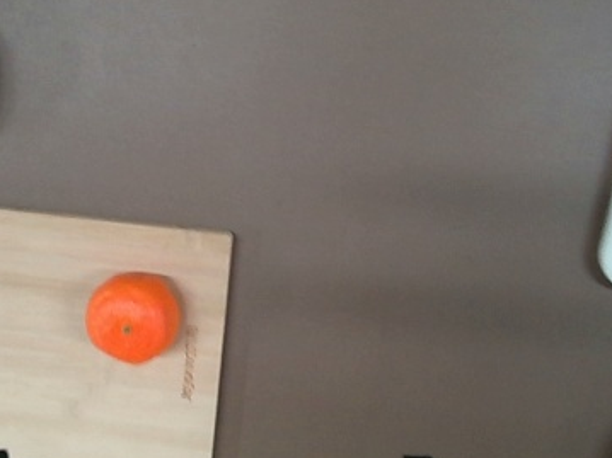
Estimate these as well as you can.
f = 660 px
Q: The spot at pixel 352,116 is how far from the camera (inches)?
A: 21.7 in
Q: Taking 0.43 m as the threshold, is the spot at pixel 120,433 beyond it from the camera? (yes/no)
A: Yes
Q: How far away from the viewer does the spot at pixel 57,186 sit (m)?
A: 0.554 m
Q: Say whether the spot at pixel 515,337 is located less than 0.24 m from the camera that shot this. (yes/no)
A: No
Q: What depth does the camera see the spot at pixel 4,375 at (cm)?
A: 57.3 cm
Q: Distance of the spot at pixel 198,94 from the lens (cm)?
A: 54.4 cm
